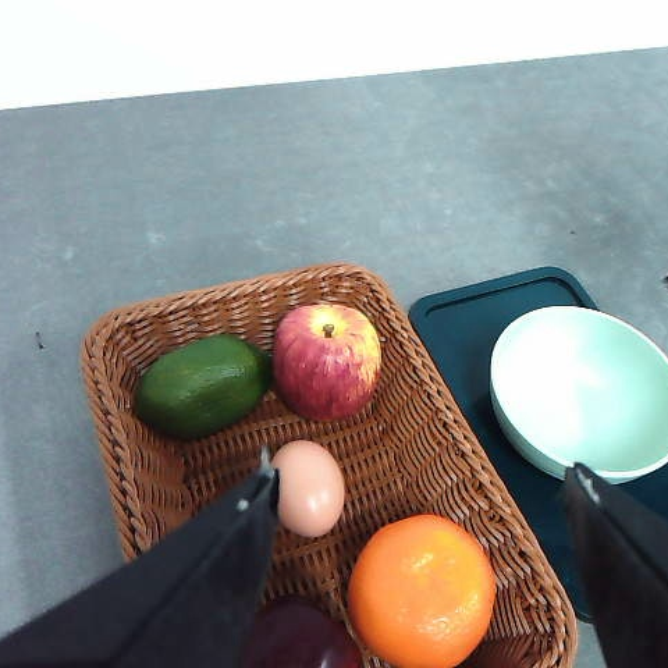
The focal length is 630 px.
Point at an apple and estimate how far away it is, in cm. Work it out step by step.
Position in the image: (324, 355)
Opposite edges: (327, 304), (327, 419)
Apparent size = 419 - 304 = 115 px
Physical size ≈ 7.6 cm
Depth = focal length * physical size / apparent size = 630 * 7.6 / 115 = 41.6 cm
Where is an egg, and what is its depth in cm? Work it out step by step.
Position in the image: (313, 487)
Opposite edges: (304, 441), (315, 536)
Apparent size = sqrt((315 - 304)^2 + (536 - 441)^2) = 96 px
Physical size ≈ 5.6 cm
Depth = focal length * physical size / apparent size = 630 * 5.6 / 96 = 36.8 cm
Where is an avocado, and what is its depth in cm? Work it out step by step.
Position in the image: (198, 388)
Opposite edges: (186, 345), (221, 428)
Apparent size = sqrt((221 - 186)^2 + (428 - 345)^2) = 90 px
Physical size ≈ 5.6 cm
Depth = focal length * physical size / apparent size = 630 * 5.6 / 90 = 39.2 cm
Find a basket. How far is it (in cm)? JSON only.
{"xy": [408, 452], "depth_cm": 42.1}
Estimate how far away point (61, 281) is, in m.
0.487
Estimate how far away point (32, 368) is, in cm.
43.8
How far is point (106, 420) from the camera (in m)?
0.354
